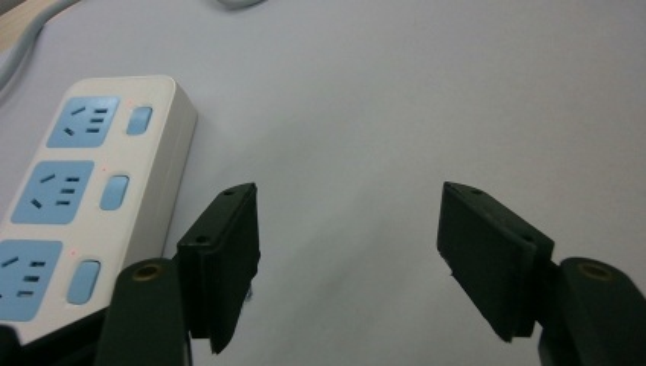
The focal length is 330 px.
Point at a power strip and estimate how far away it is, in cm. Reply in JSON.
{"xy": [86, 221], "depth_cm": 15.5}
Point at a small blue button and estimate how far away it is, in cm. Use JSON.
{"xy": [84, 279], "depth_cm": 14.3}
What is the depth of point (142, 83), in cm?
19.0
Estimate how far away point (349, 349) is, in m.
0.145
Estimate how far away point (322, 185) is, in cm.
18.1
